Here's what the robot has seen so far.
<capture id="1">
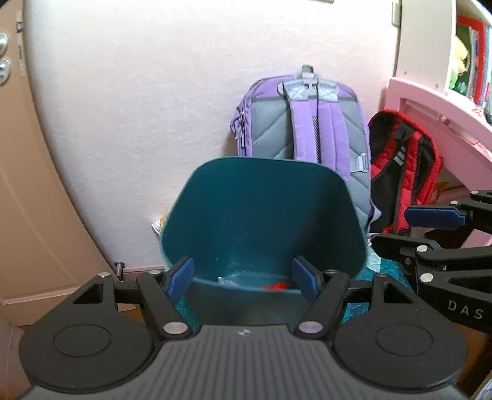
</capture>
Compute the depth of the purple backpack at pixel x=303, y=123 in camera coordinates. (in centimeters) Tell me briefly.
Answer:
The purple backpack at pixel x=303, y=123 sits about 44.6 centimeters away.
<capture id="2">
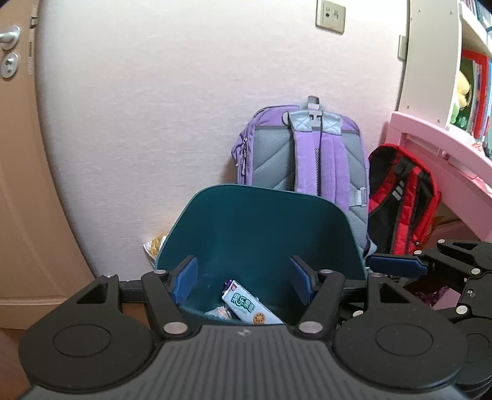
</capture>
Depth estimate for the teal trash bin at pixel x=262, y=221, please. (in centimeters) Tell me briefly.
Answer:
I'd estimate 38.7 centimeters.
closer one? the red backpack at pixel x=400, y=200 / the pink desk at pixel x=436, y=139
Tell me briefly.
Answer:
The pink desk, I think.
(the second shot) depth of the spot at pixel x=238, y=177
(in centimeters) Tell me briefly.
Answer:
Somewhere near 51.0 centimeters.
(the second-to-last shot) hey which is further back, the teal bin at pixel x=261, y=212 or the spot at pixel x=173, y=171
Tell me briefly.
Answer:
Looks like the spot at pixel x=173, y=171.
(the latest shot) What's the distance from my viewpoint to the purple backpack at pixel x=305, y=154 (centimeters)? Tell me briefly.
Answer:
Looks like 45.3 centimeters.
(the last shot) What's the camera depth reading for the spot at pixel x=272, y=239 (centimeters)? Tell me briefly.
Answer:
I'd estimate 40.2 centimeters.
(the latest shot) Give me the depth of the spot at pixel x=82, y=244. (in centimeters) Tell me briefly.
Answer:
It's 65.2 centimeters away.
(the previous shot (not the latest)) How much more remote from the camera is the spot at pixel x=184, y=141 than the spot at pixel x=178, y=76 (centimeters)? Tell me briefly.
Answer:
Depth difference is 11.3 centimeters.
